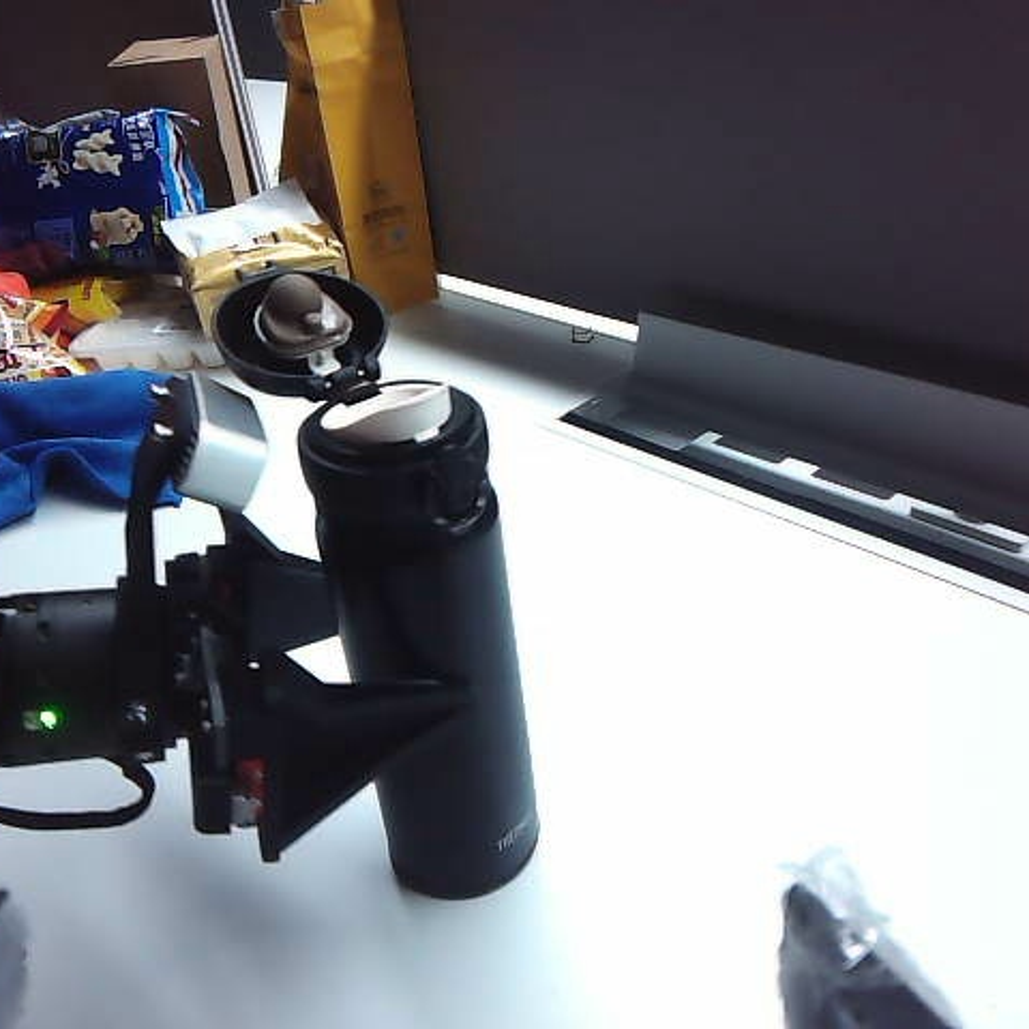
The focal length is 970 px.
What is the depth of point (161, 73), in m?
0.940
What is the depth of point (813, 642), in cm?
49.7
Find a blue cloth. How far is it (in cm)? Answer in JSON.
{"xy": [33, 427], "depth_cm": 74.7}
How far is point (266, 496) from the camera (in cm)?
68.4
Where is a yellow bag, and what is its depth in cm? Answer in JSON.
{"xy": [359, 140], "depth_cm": 87.4}
